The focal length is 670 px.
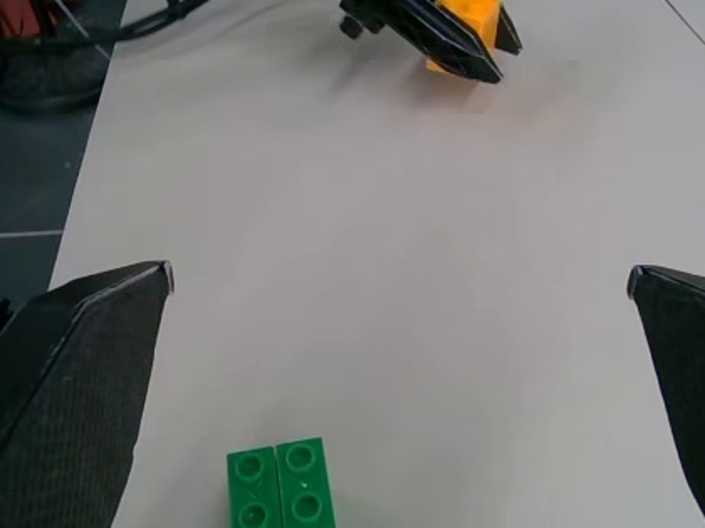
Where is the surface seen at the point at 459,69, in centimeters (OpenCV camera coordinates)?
(5.7, -10.5, 35.2)

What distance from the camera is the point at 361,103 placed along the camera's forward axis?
38.8cm

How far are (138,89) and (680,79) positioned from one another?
1.088 feet

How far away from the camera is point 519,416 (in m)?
0.247

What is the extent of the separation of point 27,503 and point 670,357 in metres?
0.080

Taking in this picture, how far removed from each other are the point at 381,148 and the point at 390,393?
0.498ft

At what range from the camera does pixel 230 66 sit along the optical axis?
421mm

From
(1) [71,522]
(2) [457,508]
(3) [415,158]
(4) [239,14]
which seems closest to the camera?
(1) [71,522]

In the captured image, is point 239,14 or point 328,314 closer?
point 328,314

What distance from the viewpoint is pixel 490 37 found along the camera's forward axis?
0.364 metres

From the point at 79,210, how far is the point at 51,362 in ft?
1.001

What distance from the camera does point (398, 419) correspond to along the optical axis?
0.250 metres

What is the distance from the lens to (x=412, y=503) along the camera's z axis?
229 millimetres

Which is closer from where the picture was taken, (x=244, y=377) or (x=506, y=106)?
(x=244, y=377)

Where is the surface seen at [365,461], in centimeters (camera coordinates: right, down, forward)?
(0.5, 7.1, 24.0)

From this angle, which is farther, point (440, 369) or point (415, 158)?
point (415, 158)

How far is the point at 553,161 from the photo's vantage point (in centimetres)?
34.3

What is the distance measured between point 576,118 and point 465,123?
62 millimetres

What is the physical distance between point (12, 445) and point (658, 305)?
8.2 centimetres

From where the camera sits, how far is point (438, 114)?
37.5 centimetres

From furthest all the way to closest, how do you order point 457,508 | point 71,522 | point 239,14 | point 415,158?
point 239,14 → point 415,158 → point 457,508 → point 71,522

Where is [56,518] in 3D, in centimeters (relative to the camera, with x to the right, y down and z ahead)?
(-2.9, 2.5, 6.6)

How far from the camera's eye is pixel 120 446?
0.083m
